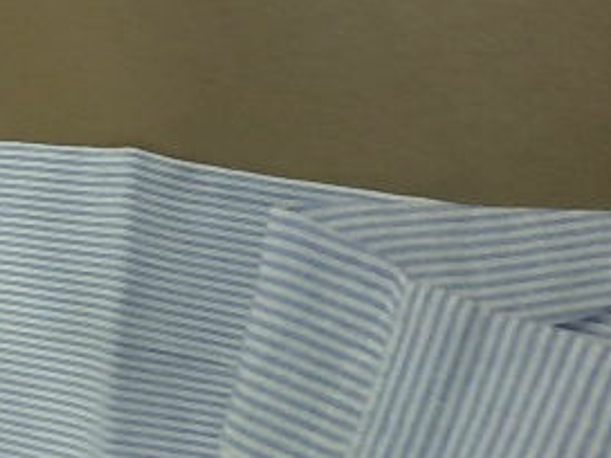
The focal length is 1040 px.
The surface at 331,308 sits 21.9 cm from the camera.
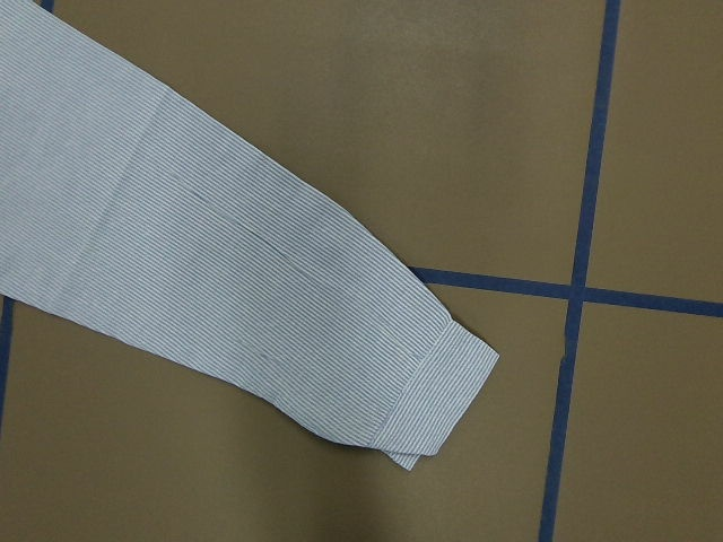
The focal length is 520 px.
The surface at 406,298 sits 36.2 cm from the camera.
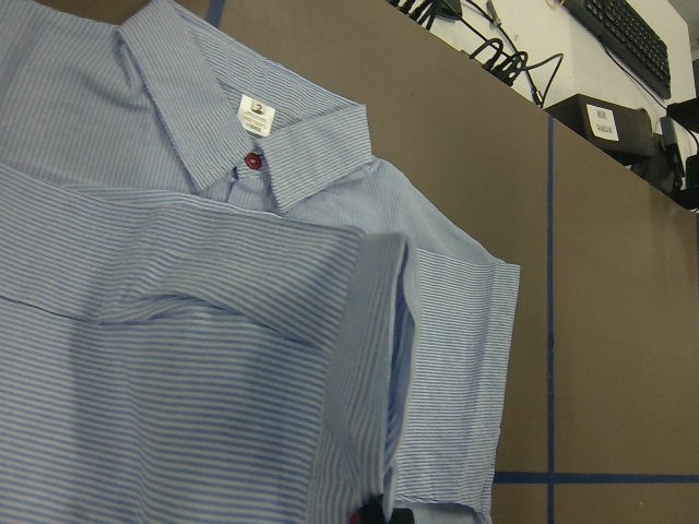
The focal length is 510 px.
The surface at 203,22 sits 34.4 cm from the camera.
